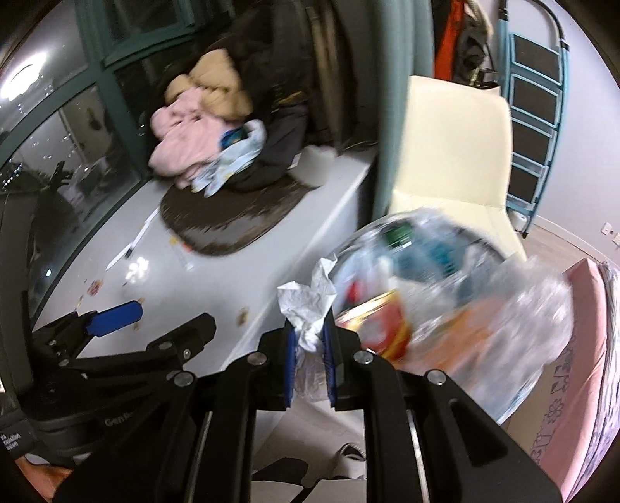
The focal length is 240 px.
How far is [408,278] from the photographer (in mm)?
263

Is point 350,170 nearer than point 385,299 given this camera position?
No

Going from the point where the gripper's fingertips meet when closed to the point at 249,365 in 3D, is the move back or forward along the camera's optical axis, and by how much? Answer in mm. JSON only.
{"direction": "back", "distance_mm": 59}

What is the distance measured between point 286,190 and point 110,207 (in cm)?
74.7

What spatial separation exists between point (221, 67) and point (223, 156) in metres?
0.260

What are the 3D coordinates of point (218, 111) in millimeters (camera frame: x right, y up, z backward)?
(-212, 347, -462)

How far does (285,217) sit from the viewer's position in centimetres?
46.8

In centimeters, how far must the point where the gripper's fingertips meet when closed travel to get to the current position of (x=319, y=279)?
2.5

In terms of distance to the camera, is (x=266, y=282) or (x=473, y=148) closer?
(x=266, y=282)

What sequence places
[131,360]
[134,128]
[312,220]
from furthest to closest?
1. [134,128]
2. [312,220]
3. [131,360]

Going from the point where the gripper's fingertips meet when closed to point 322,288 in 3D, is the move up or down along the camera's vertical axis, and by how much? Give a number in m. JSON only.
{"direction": "up", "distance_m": 0.020}

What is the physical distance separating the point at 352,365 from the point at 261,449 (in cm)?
90.5

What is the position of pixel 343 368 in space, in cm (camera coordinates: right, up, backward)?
(1.2, -3.7, -7.1)

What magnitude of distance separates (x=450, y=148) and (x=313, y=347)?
2.263 ft

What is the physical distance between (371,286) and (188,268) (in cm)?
34.3

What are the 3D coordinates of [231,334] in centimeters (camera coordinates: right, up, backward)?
(-11.4, -11.6, -32.7)

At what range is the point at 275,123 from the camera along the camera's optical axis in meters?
0.419

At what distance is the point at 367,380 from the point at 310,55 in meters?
0.486

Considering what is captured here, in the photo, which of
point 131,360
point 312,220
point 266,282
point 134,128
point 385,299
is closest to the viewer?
point 131,360

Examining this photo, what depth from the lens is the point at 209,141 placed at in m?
0.478

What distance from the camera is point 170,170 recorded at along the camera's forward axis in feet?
1.594

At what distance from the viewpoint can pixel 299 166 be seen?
1.512ft

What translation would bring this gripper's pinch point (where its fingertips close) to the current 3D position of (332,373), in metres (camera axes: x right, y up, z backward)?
(0.007, -0.002, 0.058)

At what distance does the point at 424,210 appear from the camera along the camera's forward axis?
0.879 ft

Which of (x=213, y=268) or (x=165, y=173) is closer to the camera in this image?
(x=213, y=268)

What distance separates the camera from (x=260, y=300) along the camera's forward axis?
35.7cm

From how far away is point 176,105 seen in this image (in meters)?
0.440
